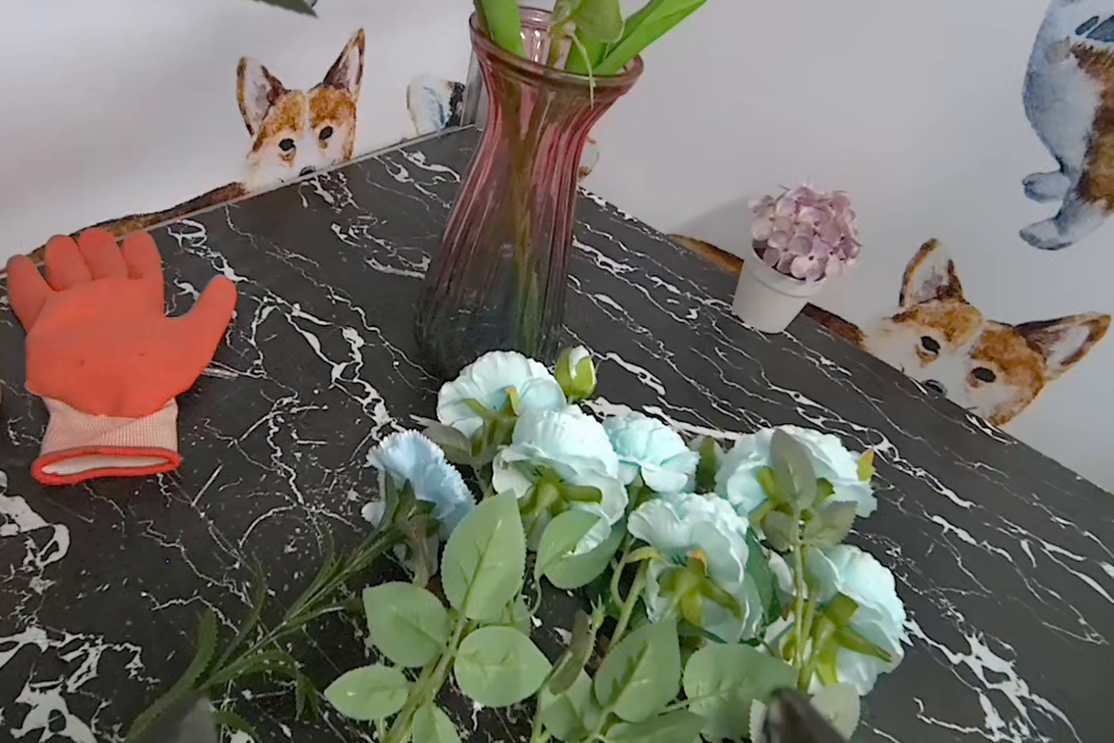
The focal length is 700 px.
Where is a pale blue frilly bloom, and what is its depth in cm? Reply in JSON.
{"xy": [504, 382], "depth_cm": 40.6}
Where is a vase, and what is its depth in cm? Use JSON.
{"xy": [497, 278], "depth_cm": 42.4}
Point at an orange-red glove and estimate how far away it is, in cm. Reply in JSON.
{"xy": [111, 360], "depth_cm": 39.8}
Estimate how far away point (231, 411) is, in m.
0.422
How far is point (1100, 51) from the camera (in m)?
0.496
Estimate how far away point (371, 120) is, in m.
0.714
